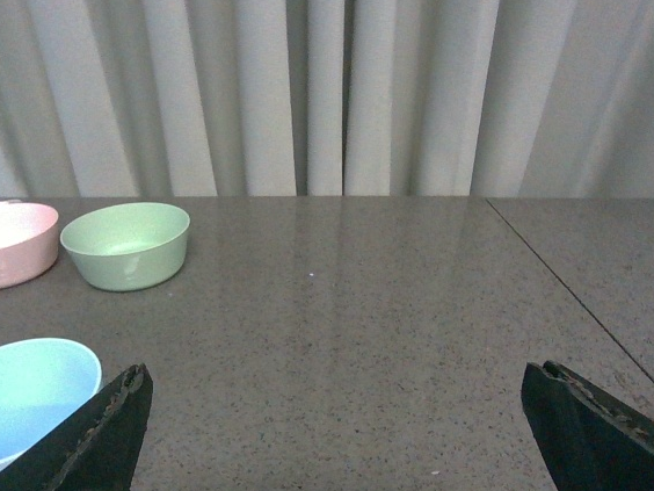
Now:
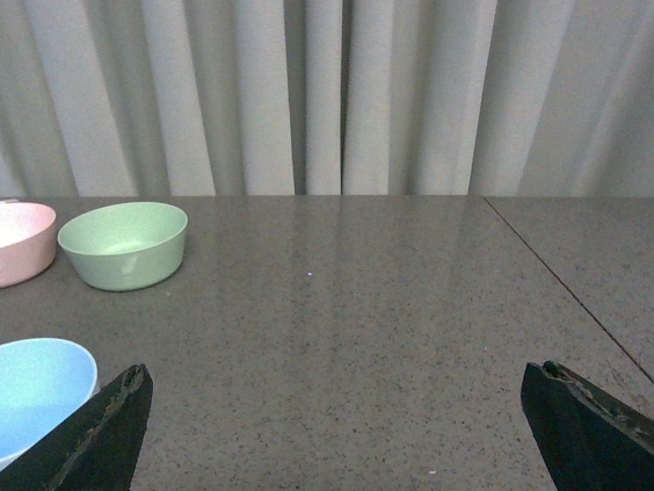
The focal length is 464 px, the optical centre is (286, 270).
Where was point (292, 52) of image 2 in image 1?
[294, 53]
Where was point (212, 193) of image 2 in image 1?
[214, 193]
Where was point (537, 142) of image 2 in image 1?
[538, 143]
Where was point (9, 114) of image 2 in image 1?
[12, 114]
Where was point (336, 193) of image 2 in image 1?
[338, 194]
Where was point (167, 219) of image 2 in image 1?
[169, 220]
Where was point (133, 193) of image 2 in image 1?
[135, 193]
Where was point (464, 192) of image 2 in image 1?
[466, 193]
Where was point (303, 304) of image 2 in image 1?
[305, 305]
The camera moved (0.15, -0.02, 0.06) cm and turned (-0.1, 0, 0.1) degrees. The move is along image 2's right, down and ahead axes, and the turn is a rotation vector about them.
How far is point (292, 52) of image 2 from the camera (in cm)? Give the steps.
In image 1: (294, 53)
Lens distortion: small
With the camera's turn undone = (294, 53) rotated by (0.1, 0, -0.1) degrees = (294, 52)
Shift in x = 294 - 292 = 2 px, too small to triangulate
Depth ≈ 56.0 cm
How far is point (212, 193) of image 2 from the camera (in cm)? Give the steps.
In image 1: (214, 193)
Lens distortion: small
With the camera's turn undone = (214, 193) rotated by (0.1, 0, -0.1) degrees = (214, 192)
Shift in x = 214 - 212 = 2 px, too small to triangulate
Depth ≈ 63.8 cm
